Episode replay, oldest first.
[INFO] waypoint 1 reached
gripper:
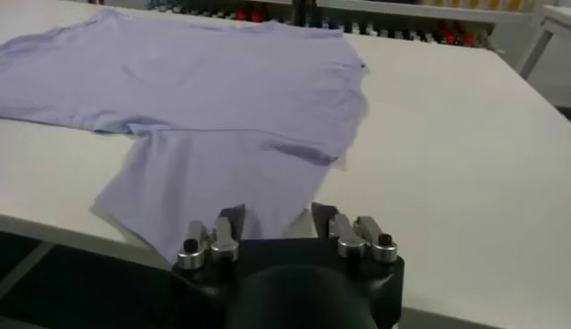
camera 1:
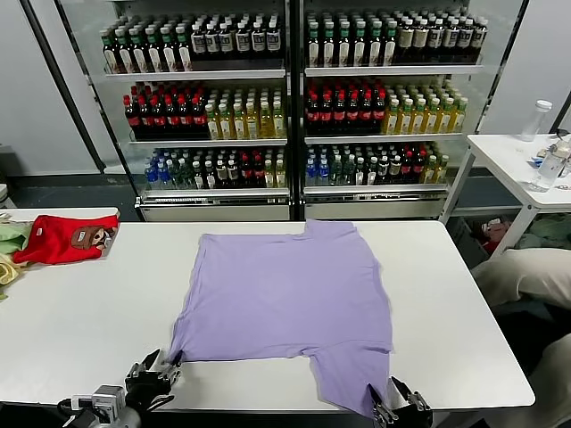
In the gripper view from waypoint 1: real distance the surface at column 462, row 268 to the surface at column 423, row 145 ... 15 cm.
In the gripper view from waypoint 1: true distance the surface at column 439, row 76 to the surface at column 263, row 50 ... 28 cm.
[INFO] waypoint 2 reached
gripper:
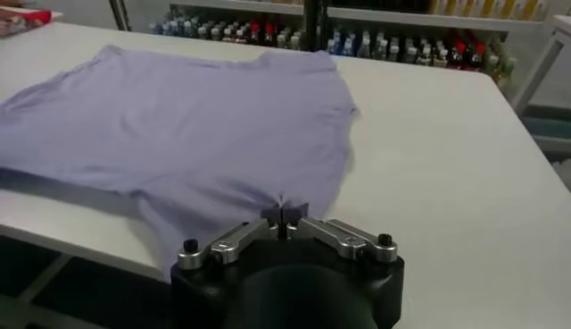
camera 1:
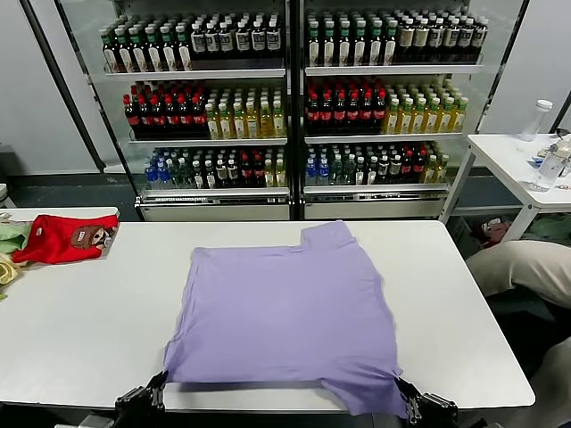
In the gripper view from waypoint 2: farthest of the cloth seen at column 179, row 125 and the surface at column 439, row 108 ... The surface at column 439, row 108.
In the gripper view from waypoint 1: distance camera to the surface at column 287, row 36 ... 53 cm.
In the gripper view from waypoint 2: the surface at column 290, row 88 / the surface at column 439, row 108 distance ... 27 cm.
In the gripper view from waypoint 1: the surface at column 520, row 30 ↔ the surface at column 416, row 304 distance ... 162 cm.
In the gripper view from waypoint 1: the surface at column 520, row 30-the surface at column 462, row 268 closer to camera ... The surface at column 462, row 268.
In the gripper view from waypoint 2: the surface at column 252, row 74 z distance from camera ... 59 cm.
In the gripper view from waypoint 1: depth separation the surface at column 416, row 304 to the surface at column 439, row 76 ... 27 cm.
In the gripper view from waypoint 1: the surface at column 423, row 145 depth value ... 32 cm.
